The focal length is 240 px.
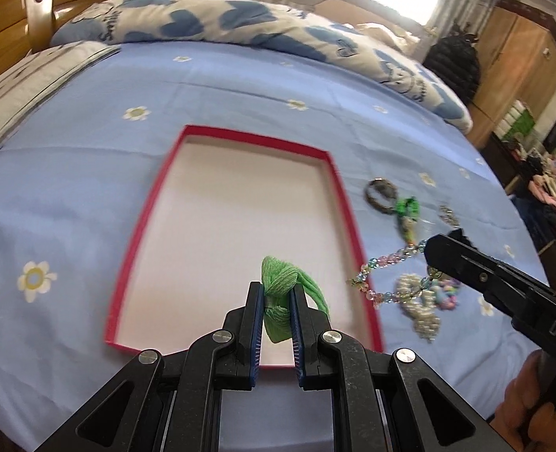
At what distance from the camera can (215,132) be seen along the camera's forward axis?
312 mm

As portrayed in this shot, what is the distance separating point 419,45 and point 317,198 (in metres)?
1.795

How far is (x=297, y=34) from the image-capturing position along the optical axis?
65.9 cm

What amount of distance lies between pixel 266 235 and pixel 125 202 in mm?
156

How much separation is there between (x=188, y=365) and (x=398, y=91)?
43.20 inches

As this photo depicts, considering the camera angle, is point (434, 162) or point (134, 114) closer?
point (134, 114)

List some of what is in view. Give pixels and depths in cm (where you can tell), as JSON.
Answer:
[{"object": "tray", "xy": [148, 221], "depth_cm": 20.8}, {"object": "bed", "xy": [216, 86], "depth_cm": 43.1}, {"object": "green hair tie", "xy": [281, 288]}]

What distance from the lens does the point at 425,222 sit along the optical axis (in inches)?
14.15

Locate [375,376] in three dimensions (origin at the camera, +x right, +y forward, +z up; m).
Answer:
(0.032, 0.063, -0.049)

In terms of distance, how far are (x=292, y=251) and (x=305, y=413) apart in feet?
0.506

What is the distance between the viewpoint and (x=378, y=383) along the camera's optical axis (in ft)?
0.207

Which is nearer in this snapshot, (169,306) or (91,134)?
(169,306)

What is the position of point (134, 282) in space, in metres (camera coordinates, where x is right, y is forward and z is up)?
(-0.120, 0.175, -0.047)

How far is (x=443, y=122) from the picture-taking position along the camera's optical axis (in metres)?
0.868

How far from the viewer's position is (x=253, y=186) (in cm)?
28.8

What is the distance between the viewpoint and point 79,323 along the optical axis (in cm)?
13.3

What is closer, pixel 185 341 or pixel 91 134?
pixel 185 341

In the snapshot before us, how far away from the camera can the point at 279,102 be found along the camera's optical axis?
1.492ft
